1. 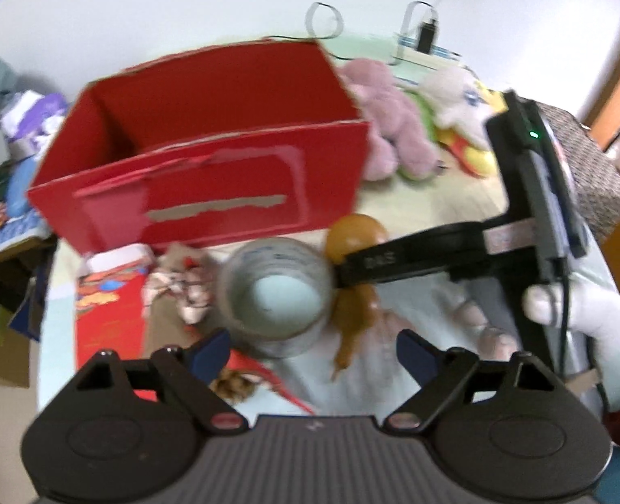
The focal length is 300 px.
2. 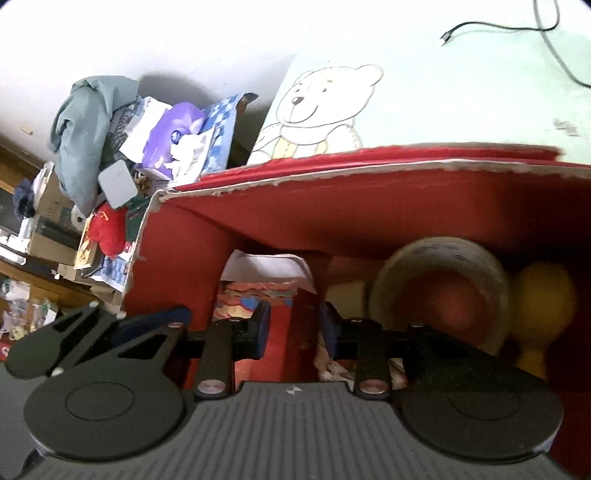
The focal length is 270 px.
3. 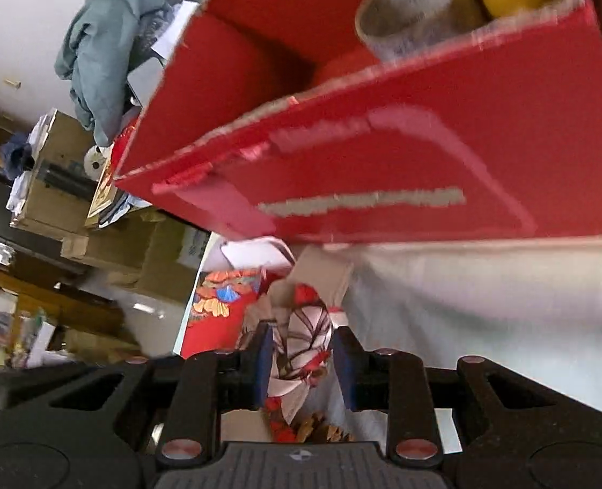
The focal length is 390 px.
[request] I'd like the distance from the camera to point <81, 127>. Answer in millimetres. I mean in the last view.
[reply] Around 1100 mm.
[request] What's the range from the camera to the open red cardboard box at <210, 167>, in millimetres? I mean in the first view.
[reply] Around 201 mm.
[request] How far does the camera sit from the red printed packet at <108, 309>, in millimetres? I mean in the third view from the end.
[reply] Around 207 mm.
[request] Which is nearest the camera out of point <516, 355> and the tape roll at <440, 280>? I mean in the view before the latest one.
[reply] Point <516, 355>.
